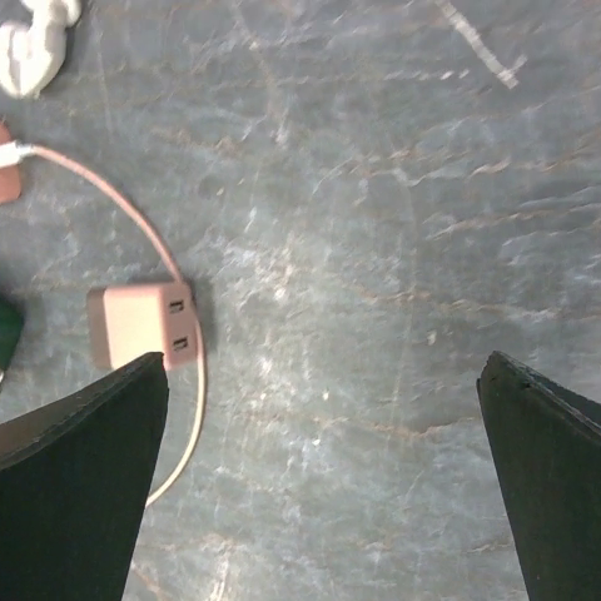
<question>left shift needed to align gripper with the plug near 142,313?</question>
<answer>yes</answer>
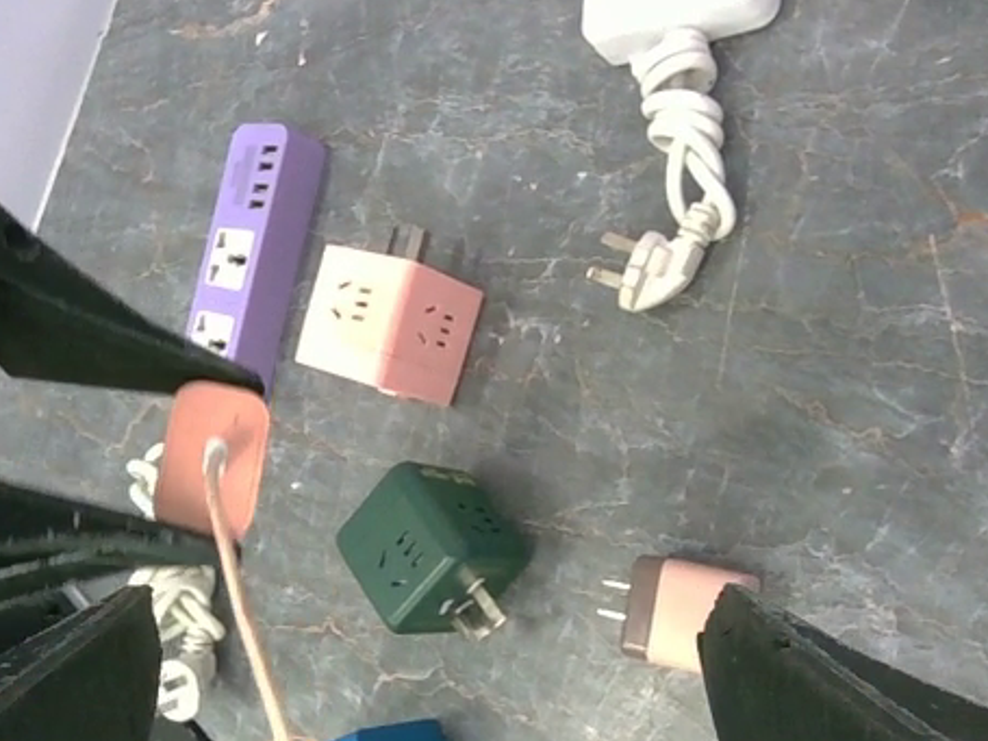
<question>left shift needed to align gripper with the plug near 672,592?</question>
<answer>no</answer>
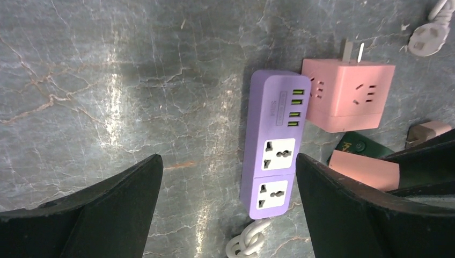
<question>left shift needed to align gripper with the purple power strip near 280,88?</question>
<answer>no</answer>
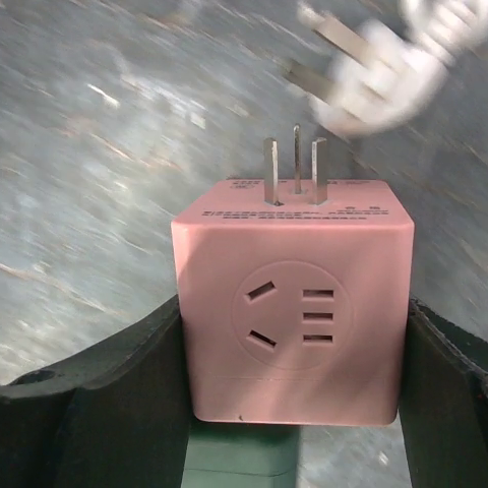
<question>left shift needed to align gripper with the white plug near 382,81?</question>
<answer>no</answer>
